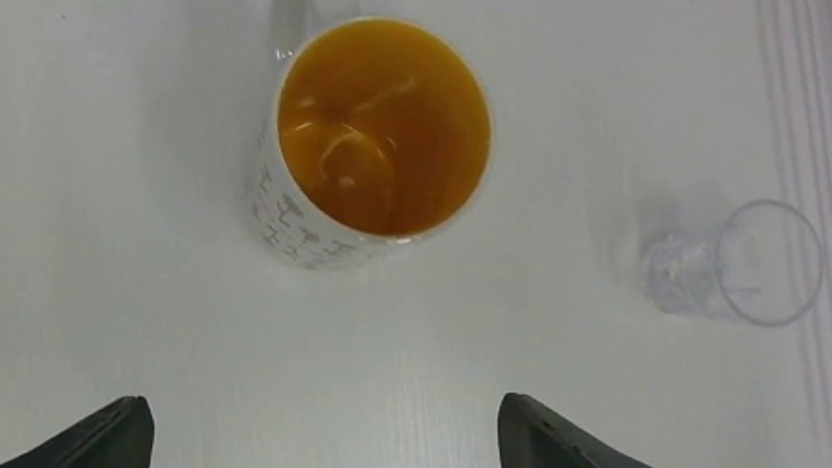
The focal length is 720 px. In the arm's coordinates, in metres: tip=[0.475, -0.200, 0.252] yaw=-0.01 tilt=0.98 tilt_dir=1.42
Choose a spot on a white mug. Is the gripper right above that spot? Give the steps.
White mug: pixel (314, 4)
Spot straight below the gripper: (233, 400)
Gap right in the picture ≈ 0.019 m
Gap up in the picture ≈ 0.152 m
Picture right, in the arm's axes = (cos(yaw), sin(yaw)) = (cos(-0.01), sin(-0.01)) = (1.000, -0.010)
Picture up, in the arm's axes = (-sin(yaw), cos(yaw)) = (0.010, 1.000)
Move = gap right · picture right + gap up · picture up = 0.019 · (1.000, -0.010) + 0.152 · (0.010, 1.000) = (0.021, 0.152) m
Target = tip + move = (0.475, -0.200) + (0.021, 0.152) = (0.496, -0.048) m
Distance to move = √(0.021² + 0.152²) = 0.153 m
Lined up (within 0.02 m)? 0.153 ≥ 0.02, so no
